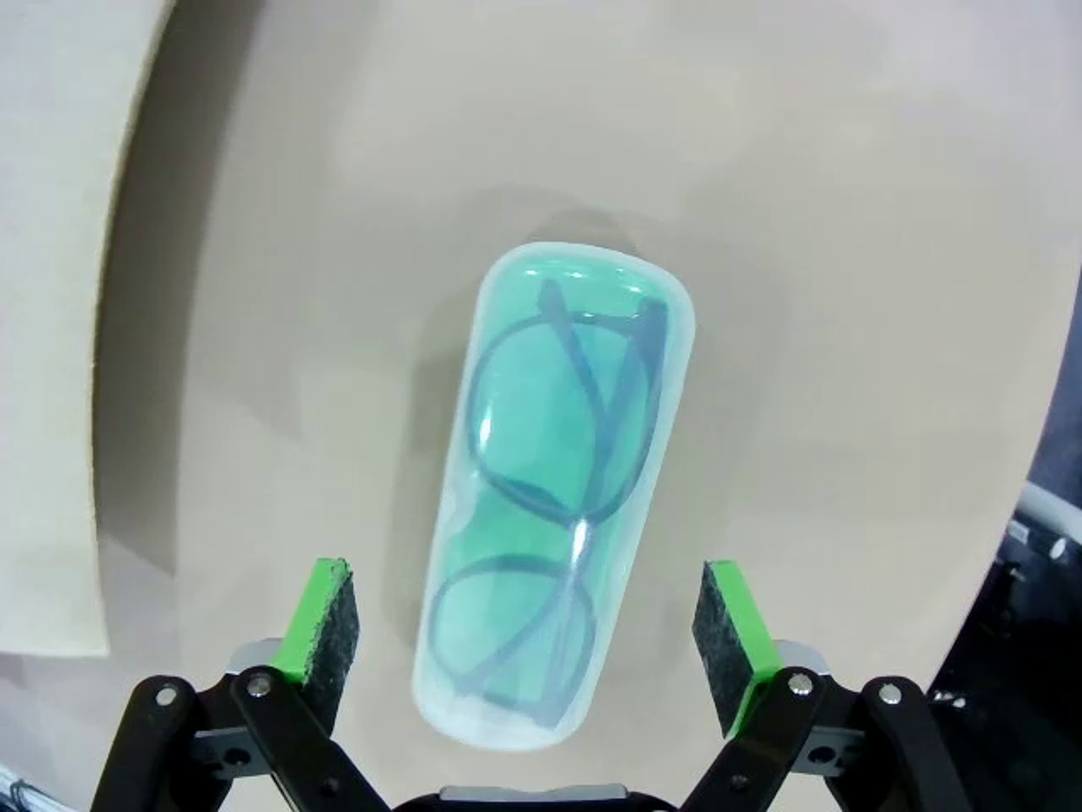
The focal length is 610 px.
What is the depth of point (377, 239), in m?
0.18
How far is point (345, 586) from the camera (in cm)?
12.4
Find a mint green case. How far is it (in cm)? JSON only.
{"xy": [584, 329], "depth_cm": 16.5}
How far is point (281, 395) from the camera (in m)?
0.19
